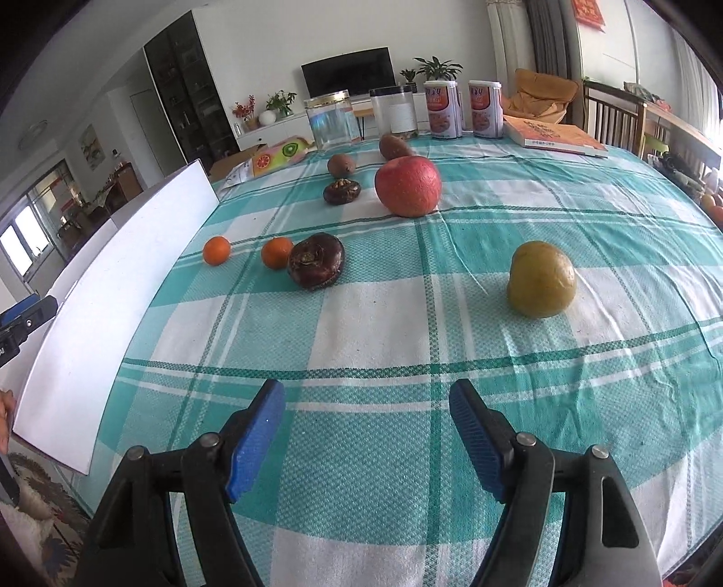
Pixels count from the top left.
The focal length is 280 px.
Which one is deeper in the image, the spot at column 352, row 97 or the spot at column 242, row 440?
Looks like the spot at column 352, row 97.
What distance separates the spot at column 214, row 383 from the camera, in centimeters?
The spot at column 214, row 383 sits about 17.8 cm away.
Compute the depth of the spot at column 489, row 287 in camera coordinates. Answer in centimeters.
18.5 cm or so.
